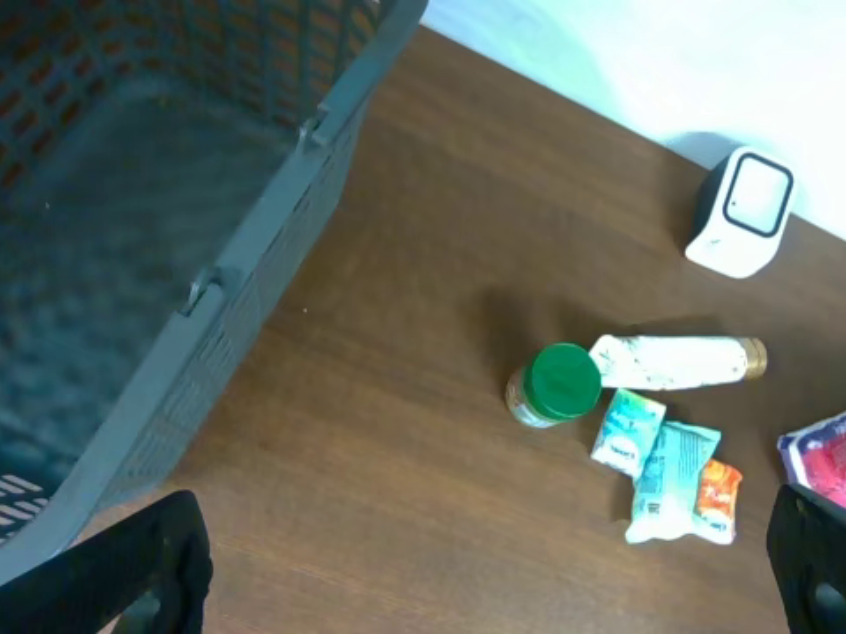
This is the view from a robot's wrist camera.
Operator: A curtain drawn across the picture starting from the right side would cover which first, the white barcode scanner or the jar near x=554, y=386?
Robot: the white barcode scanner
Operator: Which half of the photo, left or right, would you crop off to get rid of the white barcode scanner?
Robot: right
